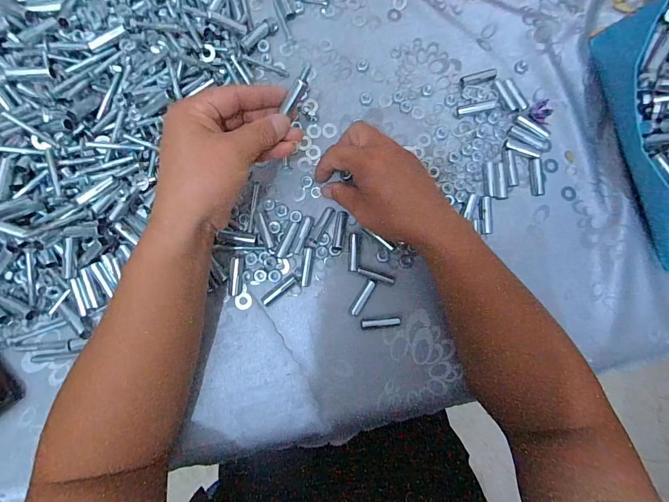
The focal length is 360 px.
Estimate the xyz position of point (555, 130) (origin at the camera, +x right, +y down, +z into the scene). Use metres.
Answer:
(0.246, -0.134, 0.401)

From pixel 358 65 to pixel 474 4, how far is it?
0.510 ft

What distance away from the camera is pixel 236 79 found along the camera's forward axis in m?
0.386

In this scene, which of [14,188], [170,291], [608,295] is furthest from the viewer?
[608,295]

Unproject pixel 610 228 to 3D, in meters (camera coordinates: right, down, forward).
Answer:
(0.298, -0.024, 0.389)

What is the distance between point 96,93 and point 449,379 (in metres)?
0.459

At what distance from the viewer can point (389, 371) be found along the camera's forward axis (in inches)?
14.35

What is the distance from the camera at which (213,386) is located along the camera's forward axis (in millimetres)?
354

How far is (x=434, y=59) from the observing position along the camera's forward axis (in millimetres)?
411

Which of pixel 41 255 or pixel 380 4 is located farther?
pixel 380 4

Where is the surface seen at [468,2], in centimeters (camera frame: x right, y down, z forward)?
(15.5, -28.8, 41.8)

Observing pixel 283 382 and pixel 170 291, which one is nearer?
pixel 170 291

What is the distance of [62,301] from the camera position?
353 mm

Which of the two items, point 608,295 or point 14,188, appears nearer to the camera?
point 14,188

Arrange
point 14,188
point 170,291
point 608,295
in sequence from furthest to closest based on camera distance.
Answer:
point 608,295, point 14,188, point 170,291

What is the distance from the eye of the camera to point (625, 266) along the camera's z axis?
38.0 cm

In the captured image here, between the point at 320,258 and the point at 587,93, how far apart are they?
0.360 metres

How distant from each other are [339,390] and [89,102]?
1.250ft

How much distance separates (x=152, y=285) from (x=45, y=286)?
0.574 feet

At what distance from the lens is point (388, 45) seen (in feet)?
1.351

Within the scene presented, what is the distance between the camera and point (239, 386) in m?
0.357

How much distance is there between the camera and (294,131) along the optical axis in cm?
31.0

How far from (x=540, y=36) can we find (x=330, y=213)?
1.048ft
